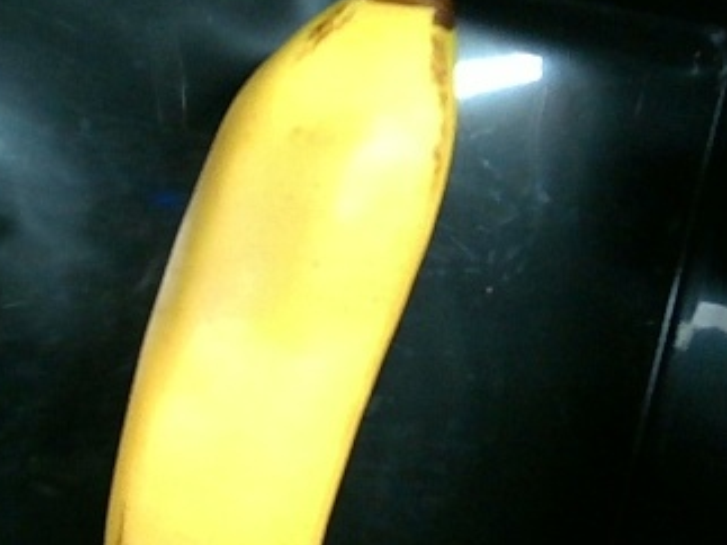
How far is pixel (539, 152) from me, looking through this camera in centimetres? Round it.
20
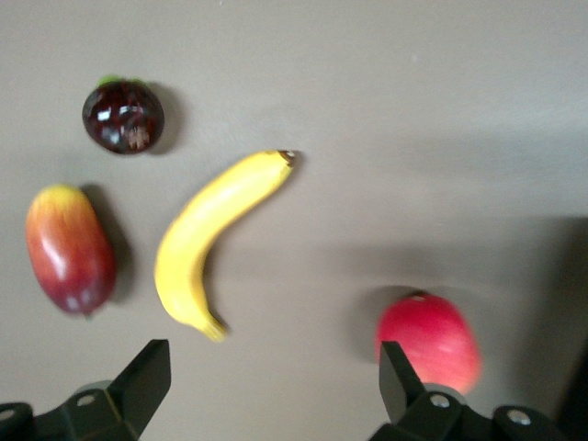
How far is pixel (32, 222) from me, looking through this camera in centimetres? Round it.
30
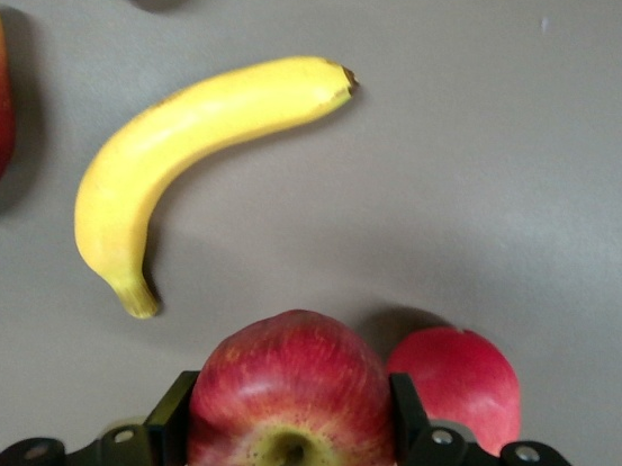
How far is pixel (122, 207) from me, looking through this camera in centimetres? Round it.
24
